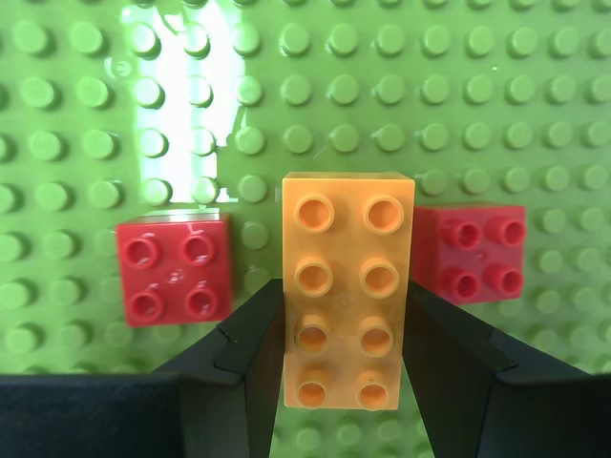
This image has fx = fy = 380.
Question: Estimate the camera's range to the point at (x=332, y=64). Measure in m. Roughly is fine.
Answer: Its depth is about 0.13 m.

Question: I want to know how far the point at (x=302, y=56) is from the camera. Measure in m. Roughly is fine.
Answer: Depth: 0.13 m.

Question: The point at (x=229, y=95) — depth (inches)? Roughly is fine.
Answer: The depth is 5 in.

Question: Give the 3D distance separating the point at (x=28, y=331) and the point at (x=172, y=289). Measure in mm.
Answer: roughly 61 mm

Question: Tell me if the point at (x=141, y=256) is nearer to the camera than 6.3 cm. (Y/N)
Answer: N

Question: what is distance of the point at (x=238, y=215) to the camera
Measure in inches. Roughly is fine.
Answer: Depth: 5 in.

